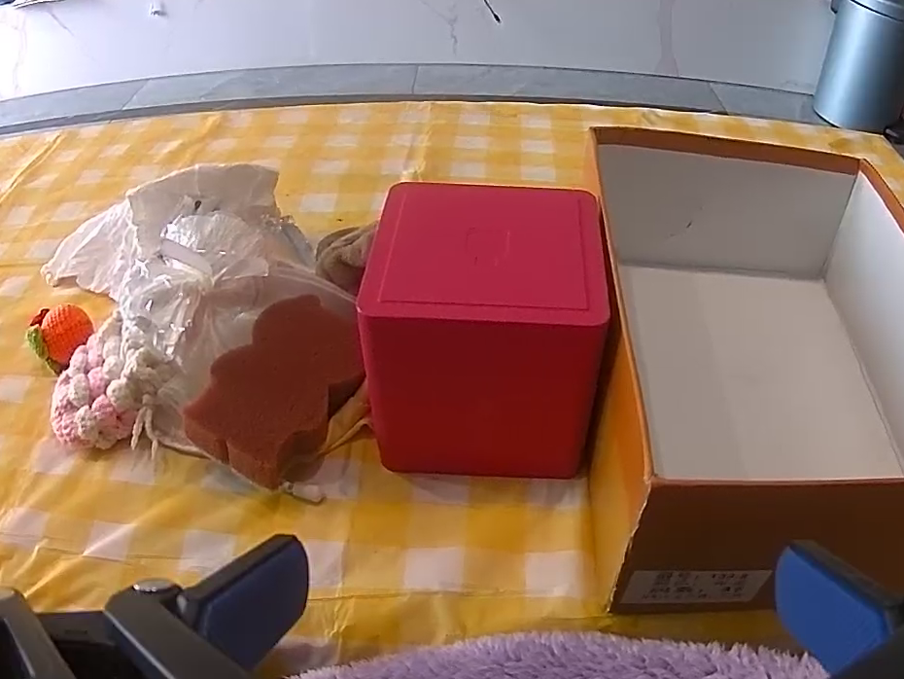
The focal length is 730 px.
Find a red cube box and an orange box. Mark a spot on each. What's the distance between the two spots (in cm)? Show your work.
Red cube box: at (488, 330), depth ≈ 32.3 cm
Orange box: at (822, 505), depth ≈ 28.0 cm
Gap in the image plane ≈ 15.7 cm
Depth gap = 32.3 − 28.0 = 4.3 cm
Distance = √(gap in the image plane² + depth gap²) = √(15.7² + 4.3²) = 16.3 cm
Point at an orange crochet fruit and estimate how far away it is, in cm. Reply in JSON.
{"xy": [62, 332], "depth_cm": 40.3}
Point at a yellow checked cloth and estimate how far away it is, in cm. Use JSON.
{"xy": [21, 494], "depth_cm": 34.8}
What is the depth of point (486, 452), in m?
0.384
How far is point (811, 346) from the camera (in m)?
0.496
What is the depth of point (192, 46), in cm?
161.7
